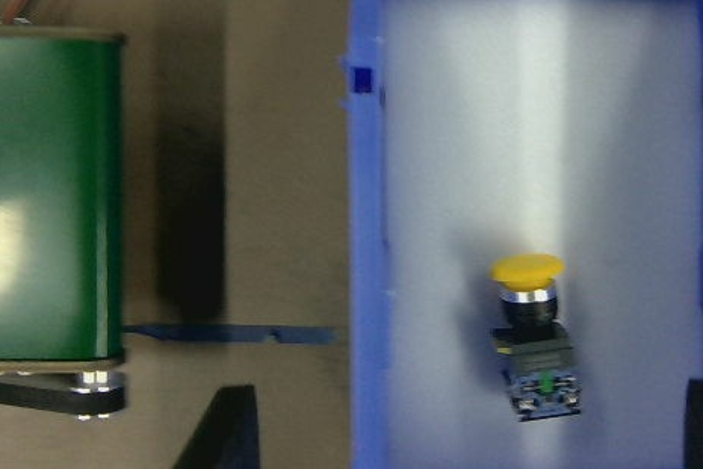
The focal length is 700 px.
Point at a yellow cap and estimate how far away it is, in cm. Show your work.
Location: (525, 273)
Opposite edges: (490, 273), (560, 273)
Apparent span = 560 - 490 = 70 px
Real span ≈ 3.9 cm
Depth = focal length × real span / apparent span = 700 × 3.9 / 70 = 39.0 cm
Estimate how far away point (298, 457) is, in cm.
42.4
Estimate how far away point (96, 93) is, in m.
0.349
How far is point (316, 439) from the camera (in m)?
0.424
